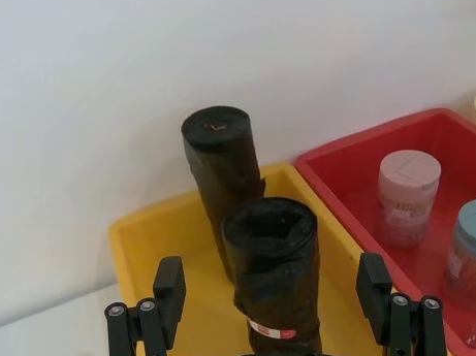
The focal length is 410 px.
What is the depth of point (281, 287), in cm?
20.6
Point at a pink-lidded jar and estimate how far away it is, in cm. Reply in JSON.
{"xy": [408, 183], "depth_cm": 34.0}
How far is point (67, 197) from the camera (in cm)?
34.0
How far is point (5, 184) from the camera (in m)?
0.312
